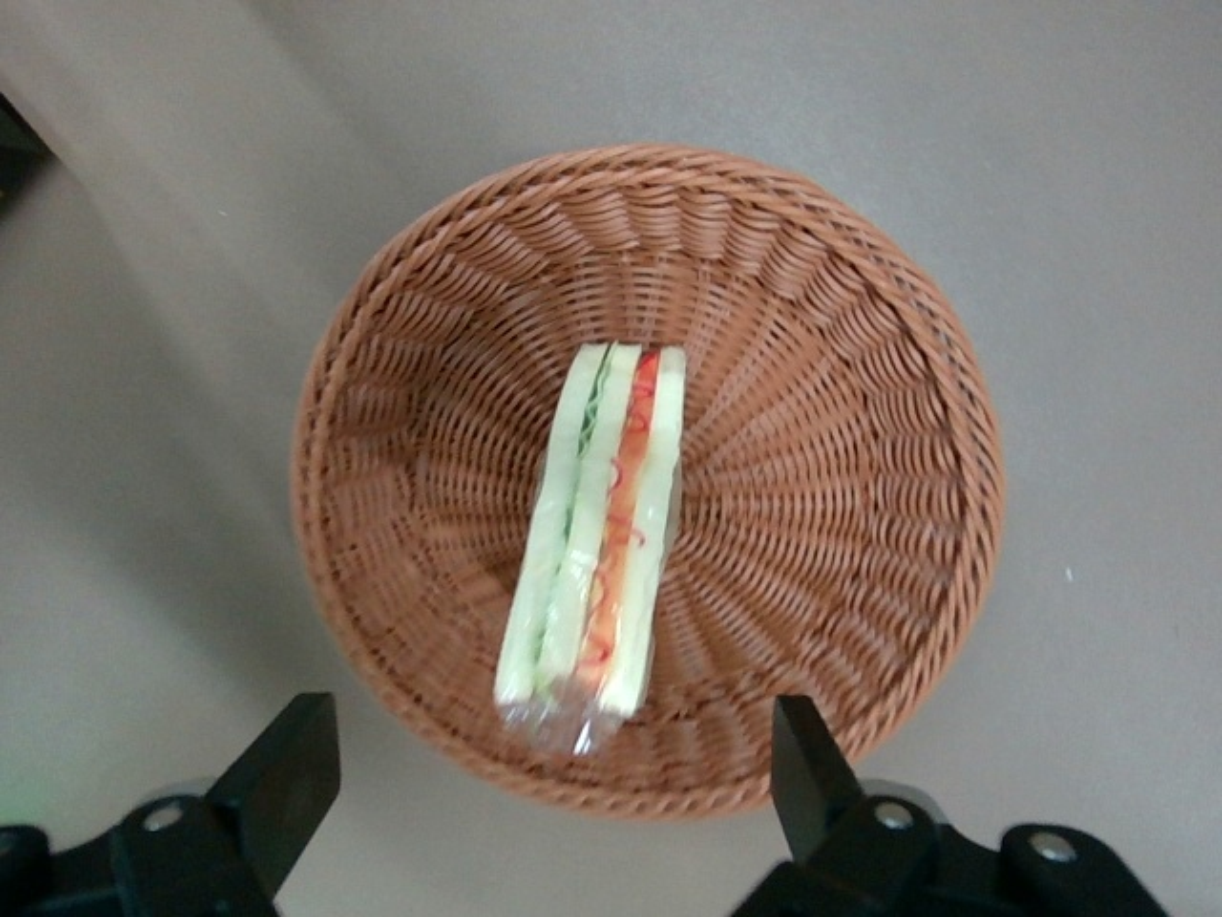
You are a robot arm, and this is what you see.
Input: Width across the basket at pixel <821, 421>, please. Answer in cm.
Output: It measures about 29 centimetres.
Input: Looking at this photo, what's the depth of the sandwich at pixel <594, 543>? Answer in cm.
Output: The camera is 27 centimetres from the sandwich at pixel <594, 543>.
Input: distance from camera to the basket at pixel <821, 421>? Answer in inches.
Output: The depth is 13 inches.
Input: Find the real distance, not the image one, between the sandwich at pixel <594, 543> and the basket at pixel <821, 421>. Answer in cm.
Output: It comes to 13 centimetres.
